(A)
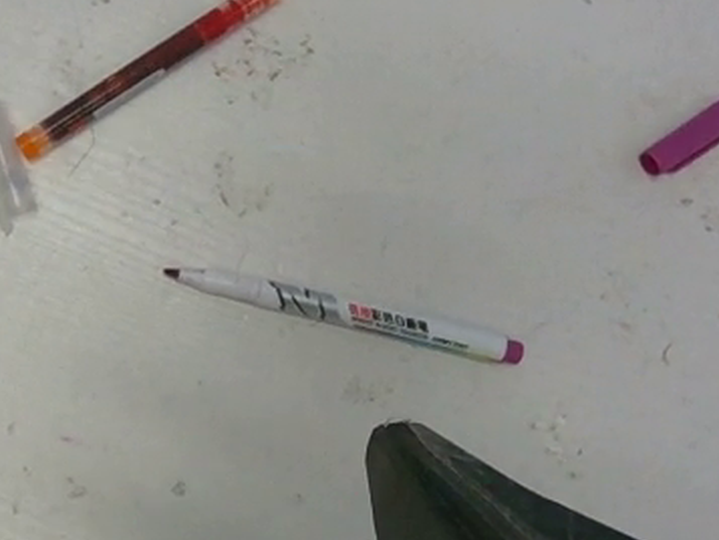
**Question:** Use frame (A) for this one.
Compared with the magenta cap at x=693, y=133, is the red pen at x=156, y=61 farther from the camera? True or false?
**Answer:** false

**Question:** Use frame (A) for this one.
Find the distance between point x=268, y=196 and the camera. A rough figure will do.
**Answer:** 322 mm

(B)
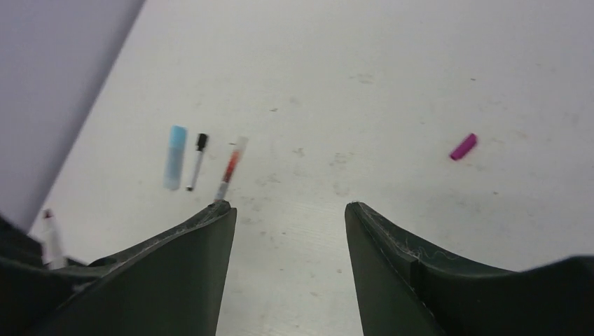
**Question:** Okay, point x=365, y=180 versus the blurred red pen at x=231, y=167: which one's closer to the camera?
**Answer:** point x=365, y=180

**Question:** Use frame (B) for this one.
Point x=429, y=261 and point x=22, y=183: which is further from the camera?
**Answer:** point x=22, y=183

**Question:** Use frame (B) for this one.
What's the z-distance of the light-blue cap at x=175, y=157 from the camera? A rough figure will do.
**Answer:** 543 mm

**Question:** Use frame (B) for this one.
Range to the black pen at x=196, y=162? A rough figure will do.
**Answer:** 535 mm

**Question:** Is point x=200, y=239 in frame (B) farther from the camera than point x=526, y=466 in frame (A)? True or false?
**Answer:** false

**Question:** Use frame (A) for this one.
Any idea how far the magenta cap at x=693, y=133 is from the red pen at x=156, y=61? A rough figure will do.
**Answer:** 203 mm

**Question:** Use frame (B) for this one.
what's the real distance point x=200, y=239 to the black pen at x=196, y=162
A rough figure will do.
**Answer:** 463 mm

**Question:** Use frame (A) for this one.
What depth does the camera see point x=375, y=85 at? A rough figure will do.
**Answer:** 335 mm

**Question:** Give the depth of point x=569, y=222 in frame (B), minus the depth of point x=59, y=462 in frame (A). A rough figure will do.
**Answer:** 47 mm

